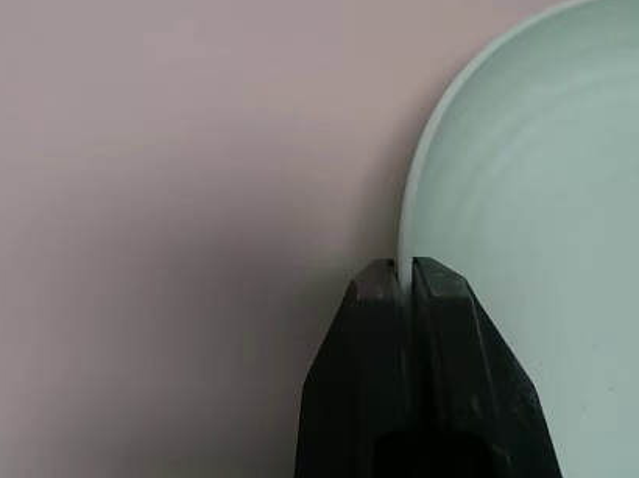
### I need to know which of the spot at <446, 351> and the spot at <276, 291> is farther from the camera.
the spot at <276, 291>

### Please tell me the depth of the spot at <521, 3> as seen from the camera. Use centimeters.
about 17.2 cm

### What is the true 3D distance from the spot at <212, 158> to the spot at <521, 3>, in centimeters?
about 10.1 cm

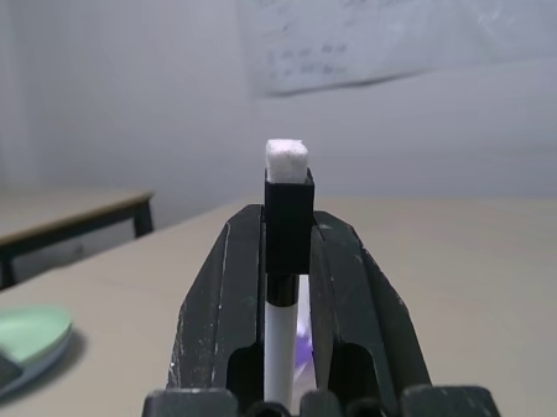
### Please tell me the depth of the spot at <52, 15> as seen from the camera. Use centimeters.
about 207.1 cm

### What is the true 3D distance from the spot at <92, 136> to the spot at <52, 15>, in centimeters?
about 57.6 cm

